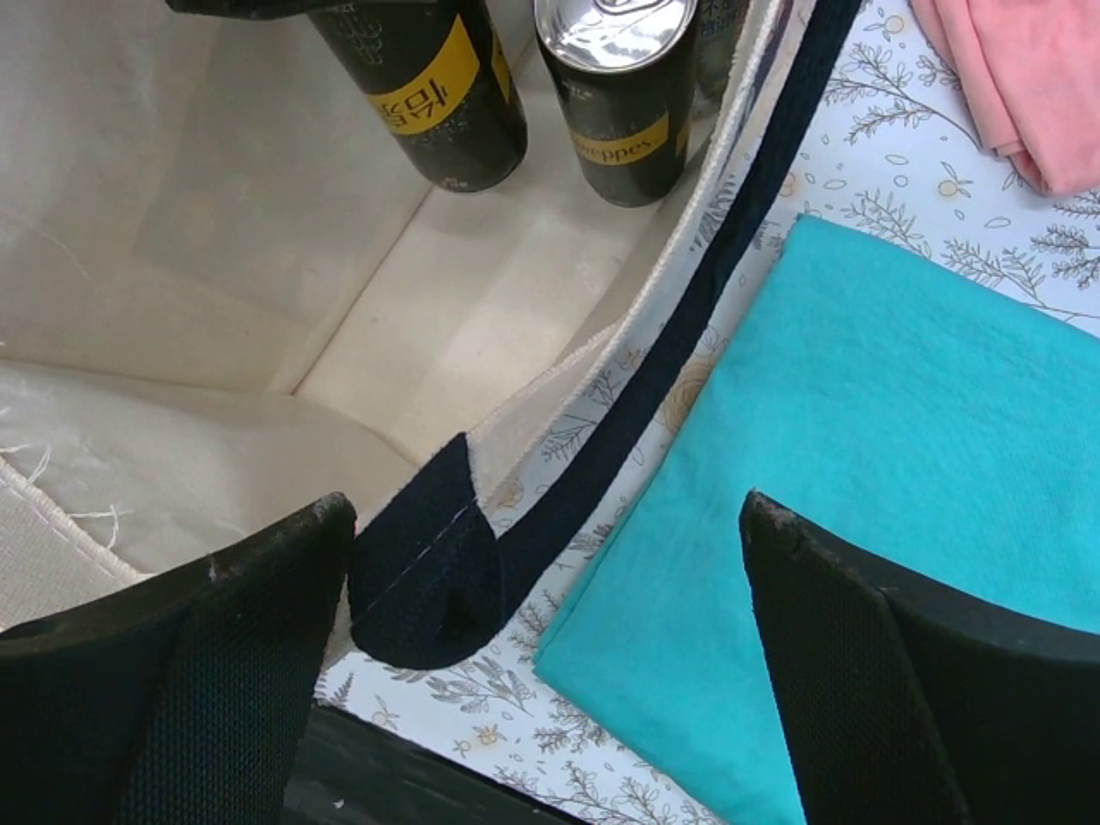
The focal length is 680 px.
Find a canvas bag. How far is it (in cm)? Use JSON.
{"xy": [155, 446], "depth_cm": 21.3}
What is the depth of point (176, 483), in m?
0.205
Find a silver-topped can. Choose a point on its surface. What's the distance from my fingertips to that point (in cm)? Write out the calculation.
Where the fingertips would meet: at (544, 507), depth ≈ 14.9 cm
Silver-topped can: at (621, 55), depth ≈ 22.0 cm
Ahead = object depth − fingertip depth = 22.0 − 14.9 = 7.1 cm
Right of the fingertips ≈ 2.5 cm
Down from the fingertips ≈ -13.8 cm
Straight-line distance = √(ahead² + right² + down²) = √(7.1² + 2.5² + (-13.8)²) = 15.7 cm
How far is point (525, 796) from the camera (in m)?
0.369
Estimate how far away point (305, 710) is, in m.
0.118
